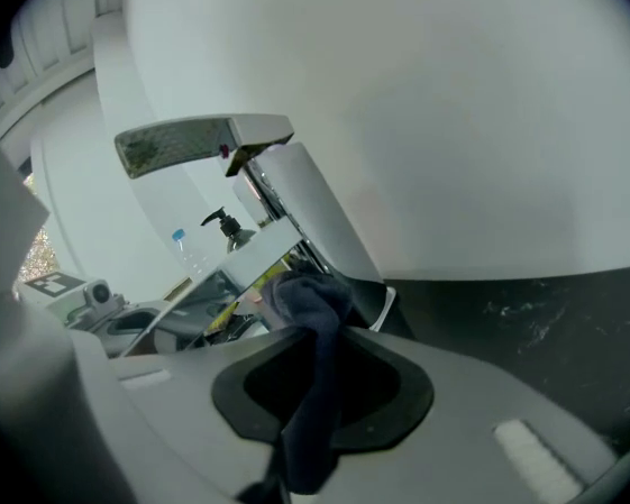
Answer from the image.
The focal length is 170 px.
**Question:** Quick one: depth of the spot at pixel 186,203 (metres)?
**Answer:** 0.487 m

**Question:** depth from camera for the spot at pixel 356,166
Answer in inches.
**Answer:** 4.8 in

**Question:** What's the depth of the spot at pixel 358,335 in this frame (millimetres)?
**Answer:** 88 mm

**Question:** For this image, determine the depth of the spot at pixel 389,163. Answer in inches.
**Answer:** 4.1 in

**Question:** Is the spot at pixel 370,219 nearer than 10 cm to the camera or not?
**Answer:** No

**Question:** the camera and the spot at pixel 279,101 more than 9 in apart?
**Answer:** No

